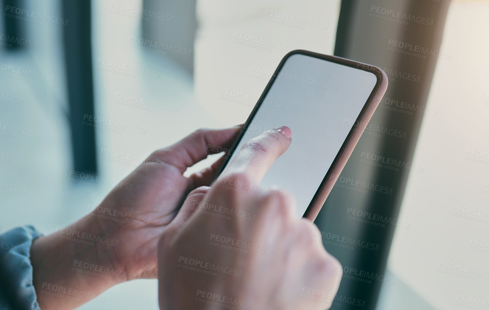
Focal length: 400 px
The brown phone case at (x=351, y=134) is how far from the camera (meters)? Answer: About 0.29 meters
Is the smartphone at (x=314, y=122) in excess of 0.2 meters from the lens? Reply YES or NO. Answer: YES
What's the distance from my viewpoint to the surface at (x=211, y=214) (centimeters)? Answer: About 22 centimeters
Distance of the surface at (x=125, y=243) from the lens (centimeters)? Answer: About 34 centimeters
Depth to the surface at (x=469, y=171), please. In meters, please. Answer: About 0.29 meters
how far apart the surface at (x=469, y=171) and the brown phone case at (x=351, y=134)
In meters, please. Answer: About 0.09 meters
